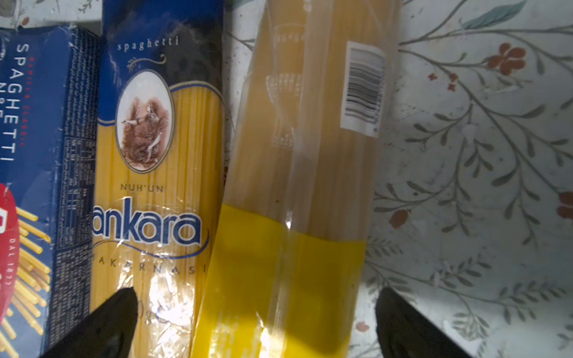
### Where along the depth axis is the yellow bag at pixel <282, 214>, counting from the camera? [m] Roughly is fine. Answer in JSON.
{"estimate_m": 0.11}

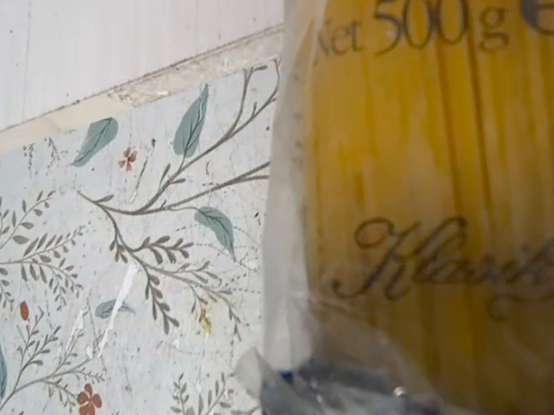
### Where along the depth axis is point <473, 90>, counting from the camera? [m] Roughly is fine. Answer in JSON.
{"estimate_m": 0.08}

